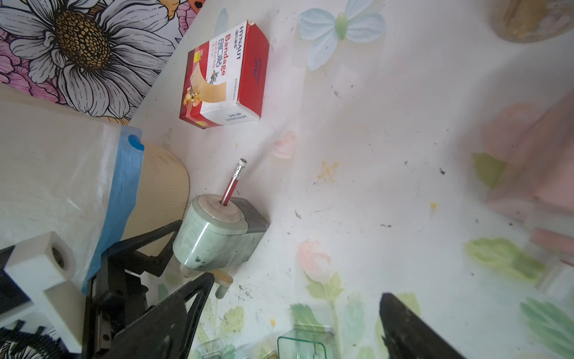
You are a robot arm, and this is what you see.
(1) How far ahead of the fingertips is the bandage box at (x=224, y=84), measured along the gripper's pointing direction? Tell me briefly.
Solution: Around 23.0 cm to go.
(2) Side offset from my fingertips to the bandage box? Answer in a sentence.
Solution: My estimate is 7.8 cm to the left.
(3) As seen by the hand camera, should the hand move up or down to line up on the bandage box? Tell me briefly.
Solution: Looks like up.
